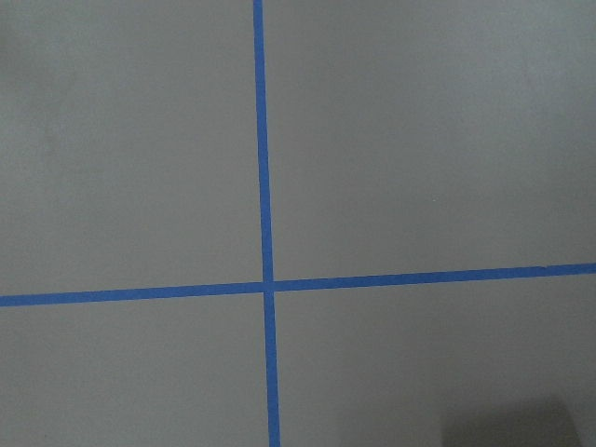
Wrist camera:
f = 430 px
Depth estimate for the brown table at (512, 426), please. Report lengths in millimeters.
I'd say 393 millimeters.
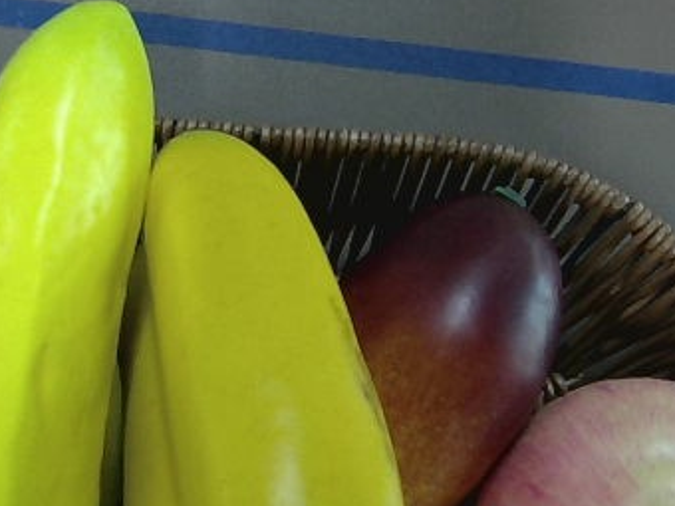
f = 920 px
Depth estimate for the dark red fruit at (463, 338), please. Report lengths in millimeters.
I'd say 231 millimeters.
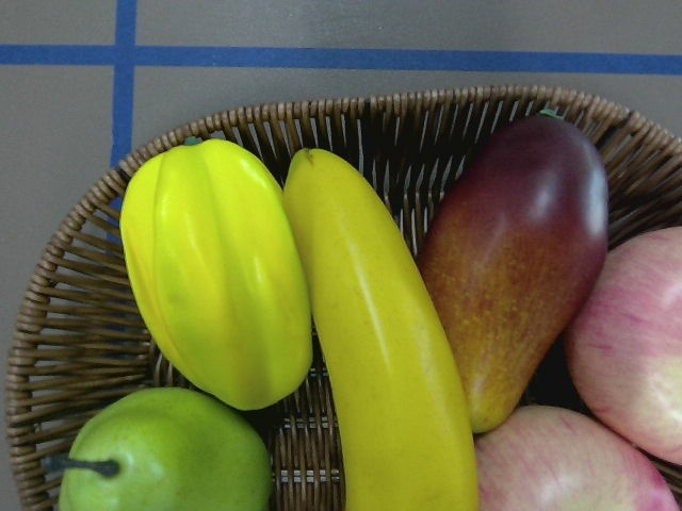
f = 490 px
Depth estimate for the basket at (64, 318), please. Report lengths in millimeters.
I'd say 202 millimeters.
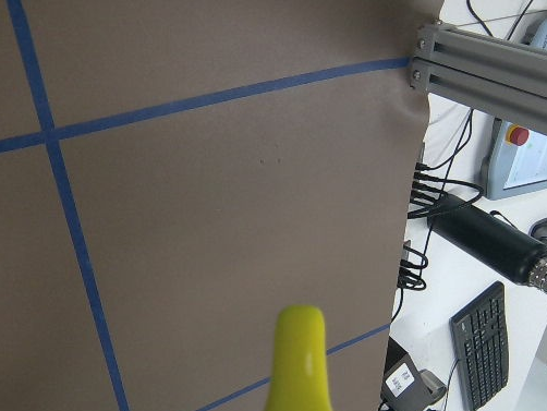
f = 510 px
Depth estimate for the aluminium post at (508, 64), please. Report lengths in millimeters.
I'd say 454 millimeters.
